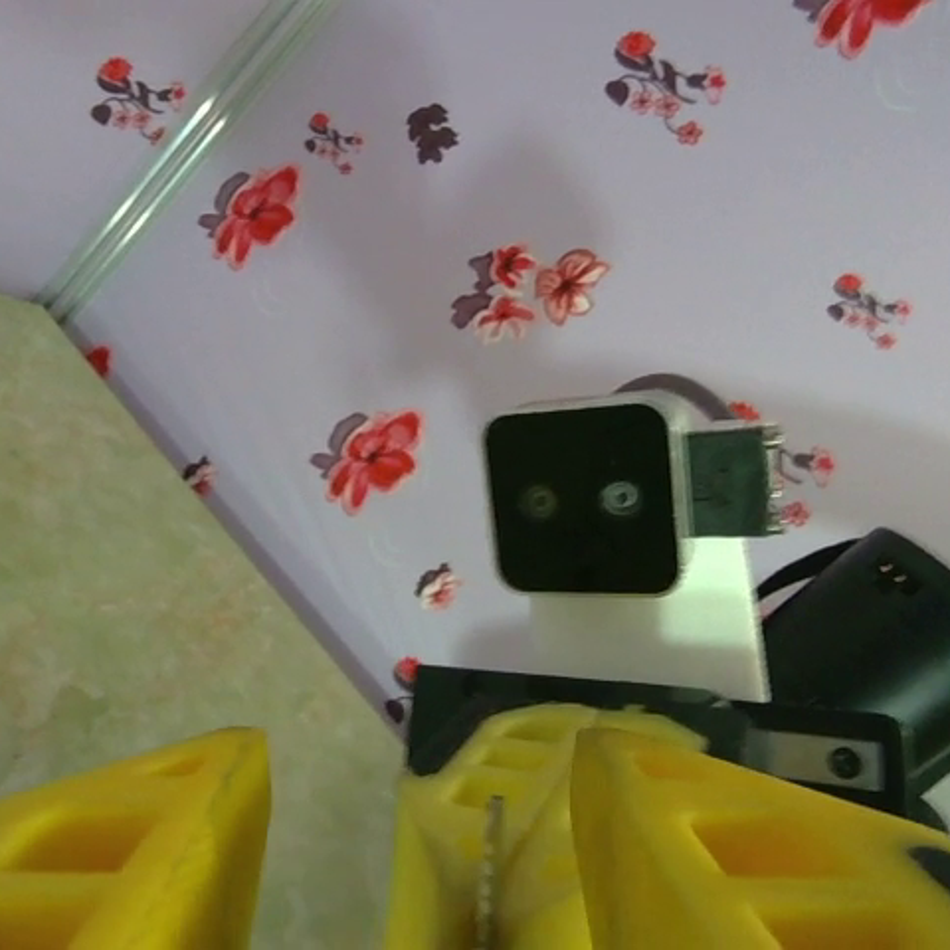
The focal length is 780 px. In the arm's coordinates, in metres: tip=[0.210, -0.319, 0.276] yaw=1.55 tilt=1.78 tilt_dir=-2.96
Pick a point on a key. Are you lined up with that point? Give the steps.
Key: at (489, 871)
Going straight down, the gripper lands: below the image
Gap right in the image: about 0.020 m
Gap up in the image: about -0.003 m
Image right, in the arm's axes = (cos(yaw), sin(yaw)) = (cos(1.55), sin(1.55)) = (0.021, 1.000)
Image up, in the arm's axes = (-sin(yaw), cos(yaw)) = (-1.000, 0.021)
Move = gap right * image right + gap up * image up = 0.020 * (0.021, 1.000) + (-0.003) * (-1.000, 0.021) = (0.003, 0.020) m
Target = tip + move = (0.210, -0.319) + (0.003, 0.020) = (0.213, -0.299) m
Distance to move = sqrt(0.003^2 + 0.020^2) = 0.02022 m
Lined up (within 0.02 m)? 0.02022 >= 0.02, so no
